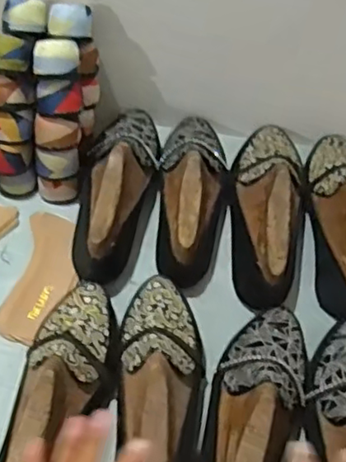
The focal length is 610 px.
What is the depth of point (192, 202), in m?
0.667
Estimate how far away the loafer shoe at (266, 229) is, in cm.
68.9
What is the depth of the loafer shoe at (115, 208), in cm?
71.0
